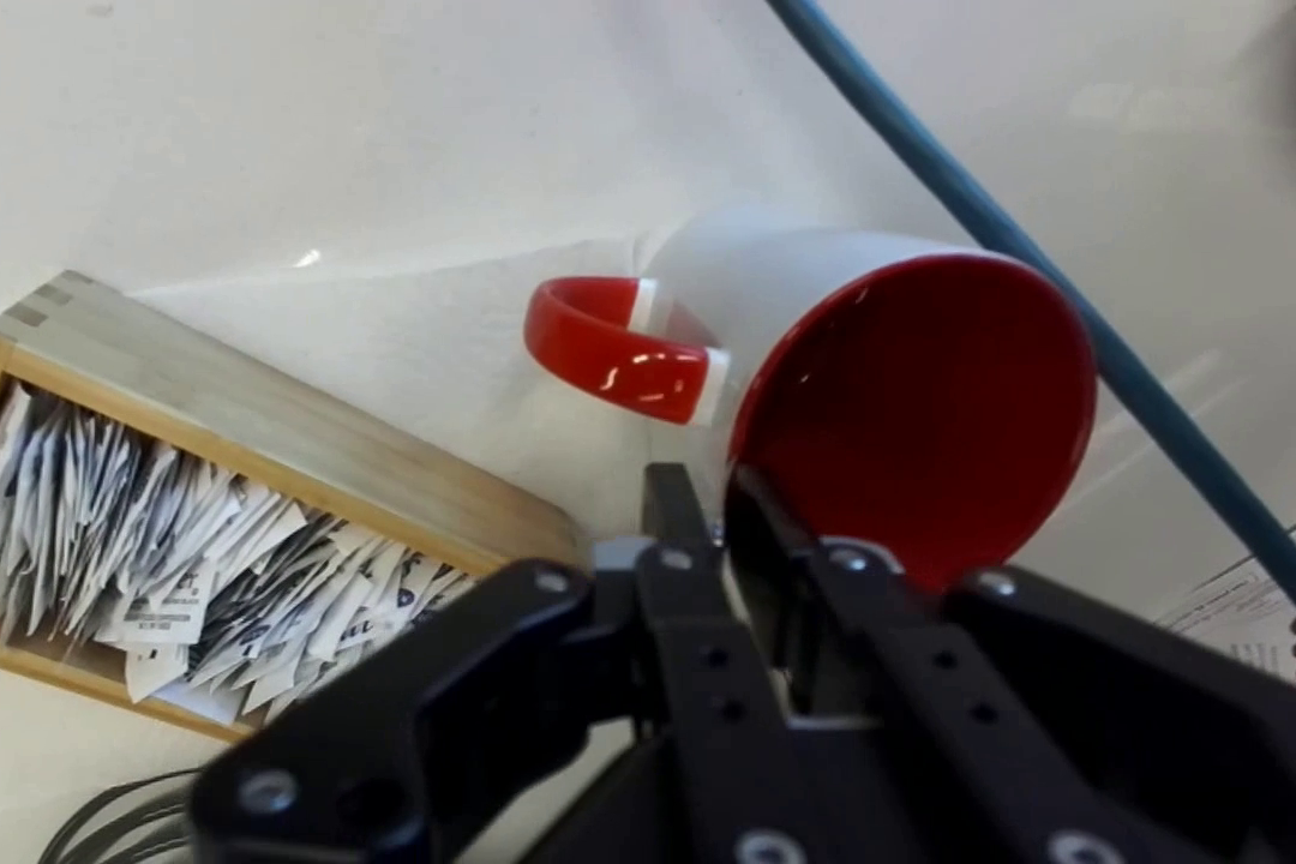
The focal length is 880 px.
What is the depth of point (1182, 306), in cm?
32.8
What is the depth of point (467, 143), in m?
0.265
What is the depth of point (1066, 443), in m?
0.203
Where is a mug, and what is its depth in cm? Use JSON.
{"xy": [861, 361], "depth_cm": 27.1}
